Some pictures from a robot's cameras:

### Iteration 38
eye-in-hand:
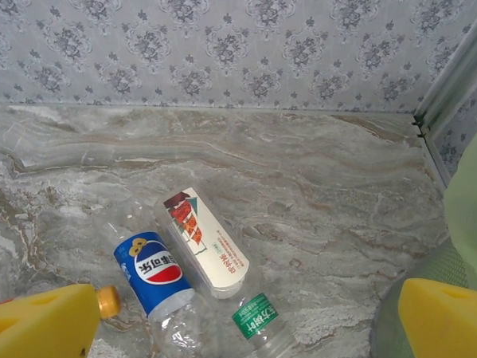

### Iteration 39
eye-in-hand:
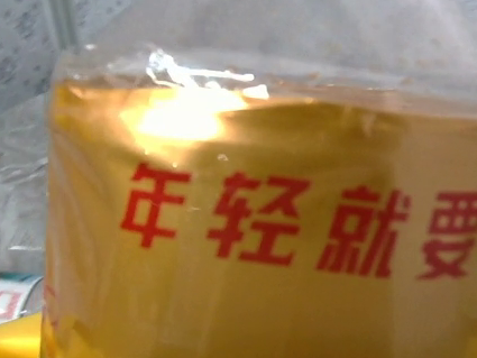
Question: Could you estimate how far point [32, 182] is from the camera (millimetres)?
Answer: around 588mm

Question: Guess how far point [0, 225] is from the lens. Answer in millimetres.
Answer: around 531mm

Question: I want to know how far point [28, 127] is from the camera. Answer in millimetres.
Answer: around 684mm

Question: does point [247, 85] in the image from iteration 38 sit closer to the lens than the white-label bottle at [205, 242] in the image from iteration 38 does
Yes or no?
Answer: no

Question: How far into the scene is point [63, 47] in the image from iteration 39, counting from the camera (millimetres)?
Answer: around 825mm

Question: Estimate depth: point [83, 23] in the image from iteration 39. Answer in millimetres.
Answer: around 791mm

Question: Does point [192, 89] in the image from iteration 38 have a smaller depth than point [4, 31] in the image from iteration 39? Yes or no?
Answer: yes

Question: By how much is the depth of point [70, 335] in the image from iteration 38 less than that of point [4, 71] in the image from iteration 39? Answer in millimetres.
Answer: 679mm

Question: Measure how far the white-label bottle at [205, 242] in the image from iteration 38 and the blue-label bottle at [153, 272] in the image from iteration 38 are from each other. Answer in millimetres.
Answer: around 58mm

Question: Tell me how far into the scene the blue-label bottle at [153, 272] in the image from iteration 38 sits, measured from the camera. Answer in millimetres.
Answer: around 306mm

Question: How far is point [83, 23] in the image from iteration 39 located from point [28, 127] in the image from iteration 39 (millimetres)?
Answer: around 236mm

